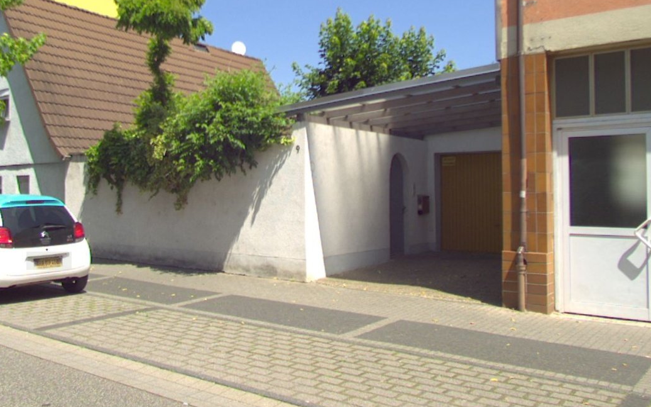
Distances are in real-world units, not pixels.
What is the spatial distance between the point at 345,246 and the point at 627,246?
14.8ft

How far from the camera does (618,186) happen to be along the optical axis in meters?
8.23

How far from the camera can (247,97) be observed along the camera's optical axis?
1058cm

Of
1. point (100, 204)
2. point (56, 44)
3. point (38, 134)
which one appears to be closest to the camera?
point (100, 204)

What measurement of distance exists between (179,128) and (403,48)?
745cm

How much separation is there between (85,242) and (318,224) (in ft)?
12.4

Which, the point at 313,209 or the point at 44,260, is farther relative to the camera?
the point at 313,209

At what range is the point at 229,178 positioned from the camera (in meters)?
11.2

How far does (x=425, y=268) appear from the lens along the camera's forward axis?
465 inches

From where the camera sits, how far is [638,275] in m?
8.13

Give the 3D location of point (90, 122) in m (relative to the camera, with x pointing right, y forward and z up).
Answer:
(-6.00, 15.31, 2.01)

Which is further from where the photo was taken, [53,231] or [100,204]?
[100,204]

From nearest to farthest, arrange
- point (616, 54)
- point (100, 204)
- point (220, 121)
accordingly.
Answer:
point (616, 54) → point (220, 121) → point (100, 204)

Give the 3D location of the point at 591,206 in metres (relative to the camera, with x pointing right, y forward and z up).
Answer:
(3.26, 8.35, -0.02)

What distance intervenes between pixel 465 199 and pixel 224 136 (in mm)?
6328

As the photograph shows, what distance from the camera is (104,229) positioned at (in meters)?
13.2

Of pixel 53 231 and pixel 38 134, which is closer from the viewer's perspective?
pixel 53 231

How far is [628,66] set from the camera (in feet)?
26.6

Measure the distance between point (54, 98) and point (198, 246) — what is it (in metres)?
6.33

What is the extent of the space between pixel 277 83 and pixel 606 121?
489 cm

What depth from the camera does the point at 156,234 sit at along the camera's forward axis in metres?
12.3

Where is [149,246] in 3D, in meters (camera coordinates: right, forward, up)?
(-3.56, 12.37, -0.85)

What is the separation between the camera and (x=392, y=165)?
12802 mm
